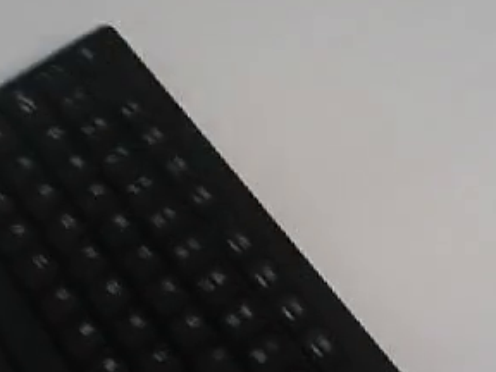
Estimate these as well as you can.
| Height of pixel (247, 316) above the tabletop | 2.4 cm |
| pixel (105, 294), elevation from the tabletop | 2.1 cm |
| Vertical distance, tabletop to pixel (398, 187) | 0.0 cm |
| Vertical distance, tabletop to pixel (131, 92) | 1.9 cm |
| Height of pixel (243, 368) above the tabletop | 2.3 cm |
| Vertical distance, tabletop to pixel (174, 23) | 0.0 cm |
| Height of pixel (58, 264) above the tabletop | 2.0 cm |
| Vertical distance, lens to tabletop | 34.3 cm |
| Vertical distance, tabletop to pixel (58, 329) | 2.0 cm |
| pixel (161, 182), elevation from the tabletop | 2.1 cm |
